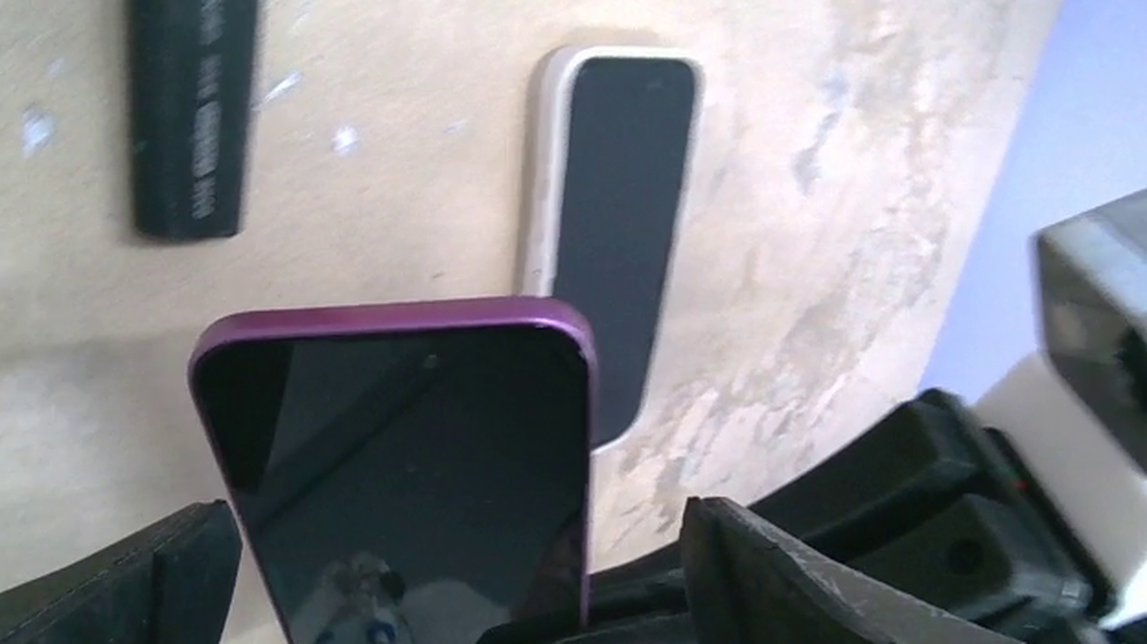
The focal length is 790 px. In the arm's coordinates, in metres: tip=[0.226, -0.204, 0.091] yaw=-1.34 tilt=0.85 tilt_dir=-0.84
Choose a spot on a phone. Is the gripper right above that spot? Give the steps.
Phone: pixel (396, 414)
Spot straight below the gripper: (434, 497)
Offset right in the image: about -0.007 m
Offset up in the image: about 0.021 m
Image right, in the arm's axes = (cos(yaw), sin(yaw)) = (cos(-1.34), sin(-1.34)) = (0.229, -0.973)
Image up, in the arm's axes = (-sin(yaw), cos(yaw)) = (0.973, 0.229)
Move = offset right * image right + offset up * image up = -0.007 * (0.229, -0.973) + 0.021 * (0.973, 0.229) = (0.019, 0.012) m
Goal = tip + move = (0.226, -0.204) + (0.019, 0.012) = (0.245, -0.192) m
Length of the move = sqrt(0.019^2 + 0.012^2) = 0.022 m
Lined up (within 0.02 m)? 0.022 >= 0.02, so no
